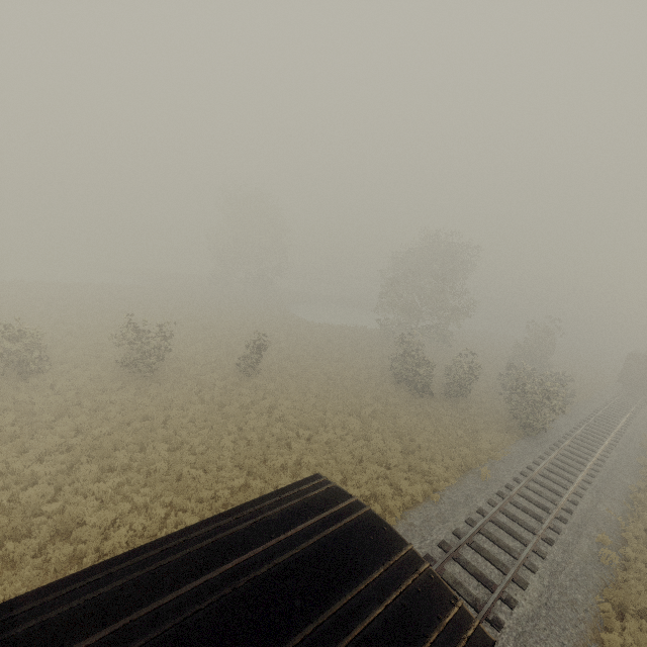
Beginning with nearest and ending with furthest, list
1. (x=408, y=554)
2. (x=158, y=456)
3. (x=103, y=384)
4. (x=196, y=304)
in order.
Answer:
1. (x=408, y=554)
2. (x=158, y=456)
3. (x=103, y=384)
4. (x=196, y=304)

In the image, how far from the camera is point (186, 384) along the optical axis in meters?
20.5

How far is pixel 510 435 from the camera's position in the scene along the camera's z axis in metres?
21.6

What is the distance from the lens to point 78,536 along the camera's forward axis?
31.8 feet

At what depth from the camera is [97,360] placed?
21391mm

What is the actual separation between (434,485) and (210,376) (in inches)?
606

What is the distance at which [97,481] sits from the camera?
1208 cm

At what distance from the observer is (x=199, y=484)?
12.4 m

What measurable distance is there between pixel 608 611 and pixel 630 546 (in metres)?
4.73

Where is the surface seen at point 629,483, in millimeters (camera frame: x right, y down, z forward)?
(17326, 9078, 18328)

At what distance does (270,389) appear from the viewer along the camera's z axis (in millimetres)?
21969

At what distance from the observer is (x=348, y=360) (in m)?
31.4

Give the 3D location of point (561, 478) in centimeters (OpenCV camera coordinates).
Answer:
(1261, 822, 1714)

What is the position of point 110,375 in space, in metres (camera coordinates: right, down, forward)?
(-12.56, 3.07, 19.09)

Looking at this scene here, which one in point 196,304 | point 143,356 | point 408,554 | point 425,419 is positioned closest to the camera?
point 408,554

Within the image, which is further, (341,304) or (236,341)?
(341,304)

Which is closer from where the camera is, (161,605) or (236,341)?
(161,605)

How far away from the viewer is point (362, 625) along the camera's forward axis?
3.71m

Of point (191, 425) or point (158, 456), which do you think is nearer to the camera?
point (158, 456)

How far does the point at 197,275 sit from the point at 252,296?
20606mm
